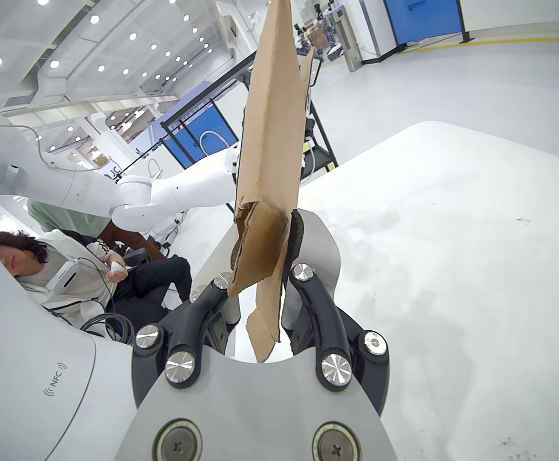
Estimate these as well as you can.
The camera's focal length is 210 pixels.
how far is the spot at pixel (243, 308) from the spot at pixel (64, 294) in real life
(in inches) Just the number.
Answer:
29.2
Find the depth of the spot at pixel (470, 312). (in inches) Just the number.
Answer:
8.4
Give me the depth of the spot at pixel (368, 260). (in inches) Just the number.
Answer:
13.1
